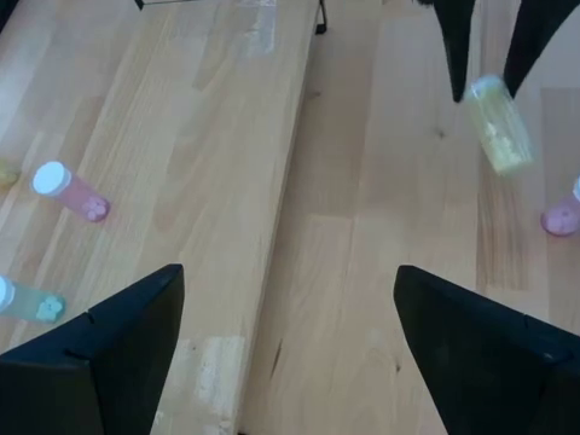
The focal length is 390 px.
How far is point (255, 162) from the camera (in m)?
0.321
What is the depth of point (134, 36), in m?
0.413
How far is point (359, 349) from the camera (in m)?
0.290
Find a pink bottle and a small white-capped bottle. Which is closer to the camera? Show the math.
Pink bottle: pixel (57, 183), depth ≈ 28.4 cm
Small white-capped bottle: pixel (3, 297), depth ≈ 25.6 cm
Comparison: 25.6 < 28.4
Closer: small white-capped bottle
